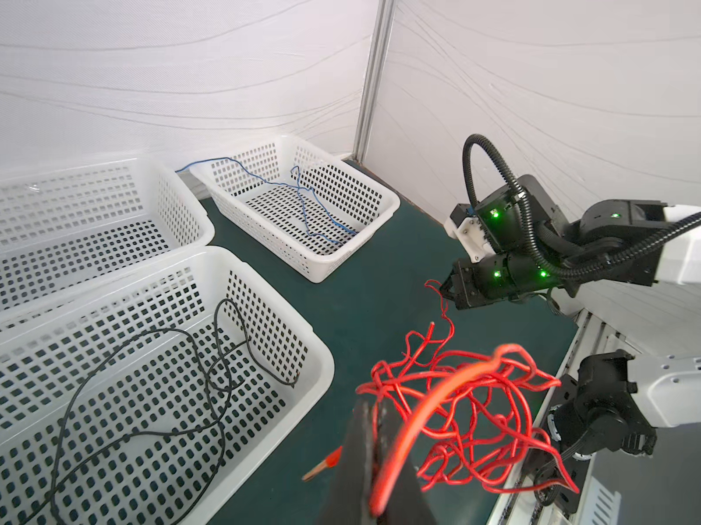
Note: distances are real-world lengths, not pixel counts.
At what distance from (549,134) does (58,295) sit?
0.796m

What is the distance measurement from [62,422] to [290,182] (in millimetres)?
558

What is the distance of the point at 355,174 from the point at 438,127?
26.4 centimetres

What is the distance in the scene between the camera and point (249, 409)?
1.299 feet

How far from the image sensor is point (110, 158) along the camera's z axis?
526 mm

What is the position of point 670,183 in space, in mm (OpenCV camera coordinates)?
(534, -123, 450)

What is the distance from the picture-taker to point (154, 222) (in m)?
0.584

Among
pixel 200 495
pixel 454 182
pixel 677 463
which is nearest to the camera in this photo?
pixel 200 495

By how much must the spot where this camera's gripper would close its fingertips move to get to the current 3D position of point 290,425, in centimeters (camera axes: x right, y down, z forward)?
(-6.3, 10.1, 20.2)

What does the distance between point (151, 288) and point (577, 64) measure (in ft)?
2.480

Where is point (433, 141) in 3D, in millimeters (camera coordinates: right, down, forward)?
(218, -298, 751)

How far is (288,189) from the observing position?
732 mm

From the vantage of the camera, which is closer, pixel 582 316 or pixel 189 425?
pixel 189 425

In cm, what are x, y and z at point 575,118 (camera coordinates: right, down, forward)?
(42.1, -25.1, 51.2)

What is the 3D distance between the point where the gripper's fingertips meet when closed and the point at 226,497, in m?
0.235

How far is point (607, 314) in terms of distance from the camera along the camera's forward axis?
1.955 feet

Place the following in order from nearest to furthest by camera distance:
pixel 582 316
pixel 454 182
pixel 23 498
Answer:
pixel 23 498 → pixel 582 316 → pixel 454 182

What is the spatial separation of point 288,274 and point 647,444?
546 mm

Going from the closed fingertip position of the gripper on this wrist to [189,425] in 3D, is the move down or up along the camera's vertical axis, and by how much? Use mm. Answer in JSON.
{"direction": "down", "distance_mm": 136}

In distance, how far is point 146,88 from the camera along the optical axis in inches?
19.64

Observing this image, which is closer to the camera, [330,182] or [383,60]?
[330,182]

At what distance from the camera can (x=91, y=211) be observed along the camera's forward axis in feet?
1.760

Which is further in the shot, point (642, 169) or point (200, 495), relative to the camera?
point (642, 169)

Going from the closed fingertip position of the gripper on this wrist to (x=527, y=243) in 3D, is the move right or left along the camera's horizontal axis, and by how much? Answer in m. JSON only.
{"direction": "right", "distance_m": 0.184}

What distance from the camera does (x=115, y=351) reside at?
0.386 m

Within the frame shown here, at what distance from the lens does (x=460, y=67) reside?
632 millimetres

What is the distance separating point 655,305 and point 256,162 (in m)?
0.857
